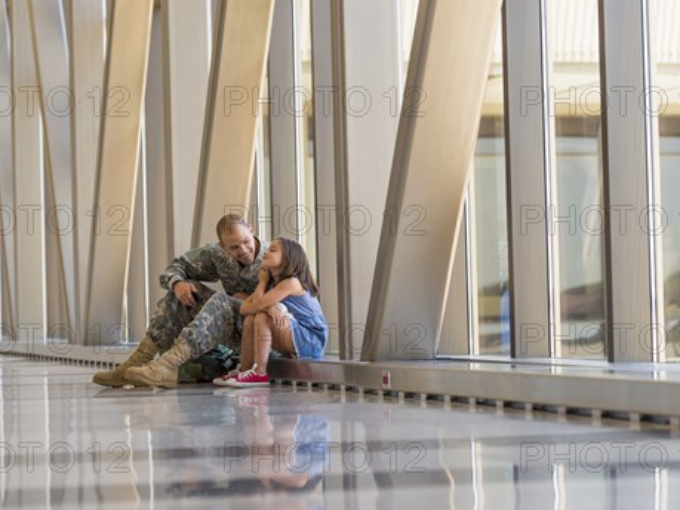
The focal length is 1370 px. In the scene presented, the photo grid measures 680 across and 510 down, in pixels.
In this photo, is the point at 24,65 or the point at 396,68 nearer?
the point at 396,68

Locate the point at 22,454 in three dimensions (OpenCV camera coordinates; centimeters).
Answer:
(-126, 79, 548)

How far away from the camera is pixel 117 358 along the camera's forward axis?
1504cm

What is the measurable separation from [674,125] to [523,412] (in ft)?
9.15

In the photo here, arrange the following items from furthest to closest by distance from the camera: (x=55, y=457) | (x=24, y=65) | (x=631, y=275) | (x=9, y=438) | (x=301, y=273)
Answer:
(x=24, y=65), (x=301, y=273), (x=631, y=275), (x=9, y=438), (x=55, y=457)

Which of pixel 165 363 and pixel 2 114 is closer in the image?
pixel 165 363

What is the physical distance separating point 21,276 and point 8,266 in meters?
0.84

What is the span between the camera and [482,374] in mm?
7623

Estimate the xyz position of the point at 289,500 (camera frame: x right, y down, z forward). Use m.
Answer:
(-0.14, 0.68, 3.82)

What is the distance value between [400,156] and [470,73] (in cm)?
72

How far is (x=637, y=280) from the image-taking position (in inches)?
334

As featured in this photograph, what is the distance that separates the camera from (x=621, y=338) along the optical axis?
8.38 meters

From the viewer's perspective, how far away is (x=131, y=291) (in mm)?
20600

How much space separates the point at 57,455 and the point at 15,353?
16.6 meters

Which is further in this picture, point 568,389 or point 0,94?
point 0,94

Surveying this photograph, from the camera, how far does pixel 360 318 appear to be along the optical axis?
33.5 ft

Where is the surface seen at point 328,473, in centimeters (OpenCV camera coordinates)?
(-4, 71, 444)

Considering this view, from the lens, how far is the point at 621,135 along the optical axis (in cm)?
854

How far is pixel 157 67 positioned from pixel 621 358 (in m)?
12.4

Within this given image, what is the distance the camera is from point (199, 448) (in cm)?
545

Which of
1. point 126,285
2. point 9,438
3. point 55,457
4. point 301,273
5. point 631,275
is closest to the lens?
point 55,457

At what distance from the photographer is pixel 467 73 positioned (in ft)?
29.9

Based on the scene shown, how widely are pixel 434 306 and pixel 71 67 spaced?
11.0 metres
